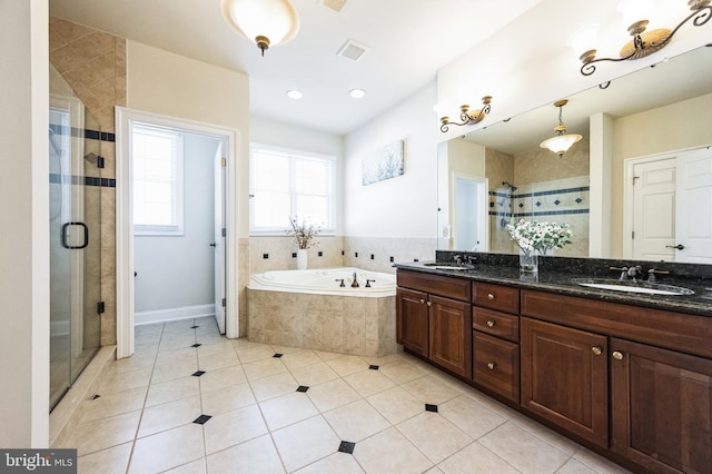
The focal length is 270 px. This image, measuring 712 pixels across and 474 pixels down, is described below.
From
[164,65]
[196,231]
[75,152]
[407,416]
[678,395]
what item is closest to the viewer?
[678,395]

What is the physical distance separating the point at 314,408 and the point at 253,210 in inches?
109

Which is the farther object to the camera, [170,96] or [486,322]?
[170,96]

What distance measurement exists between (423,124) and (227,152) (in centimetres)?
213

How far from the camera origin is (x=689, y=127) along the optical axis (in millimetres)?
1404

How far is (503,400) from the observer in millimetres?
1703

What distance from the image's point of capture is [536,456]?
1.34 metres

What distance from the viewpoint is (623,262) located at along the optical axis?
1.60 m

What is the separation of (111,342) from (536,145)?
150 inches

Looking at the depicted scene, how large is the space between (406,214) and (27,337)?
296 centimetres

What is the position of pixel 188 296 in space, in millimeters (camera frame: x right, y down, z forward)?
(-2207, 785, 3604)

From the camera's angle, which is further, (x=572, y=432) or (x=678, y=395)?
(x=572, y=432)

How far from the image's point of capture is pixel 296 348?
2.63 meters

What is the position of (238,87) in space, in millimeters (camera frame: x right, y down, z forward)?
(-1234, -1574, 2875)

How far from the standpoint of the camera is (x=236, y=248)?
2854 millimetres

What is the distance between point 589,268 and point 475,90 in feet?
5.56

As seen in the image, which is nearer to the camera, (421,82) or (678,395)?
(678,395)

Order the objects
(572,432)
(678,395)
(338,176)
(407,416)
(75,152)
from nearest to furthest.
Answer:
(678,395)
(572,432)
(407,416)
(75,152)
(338,176)

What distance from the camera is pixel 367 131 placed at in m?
3.92

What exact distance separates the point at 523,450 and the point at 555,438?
0.23 m

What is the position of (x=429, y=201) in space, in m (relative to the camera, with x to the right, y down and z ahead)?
(0.80, -0.38, 2.94)

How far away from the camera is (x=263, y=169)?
384cm

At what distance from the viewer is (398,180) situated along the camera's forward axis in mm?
3371
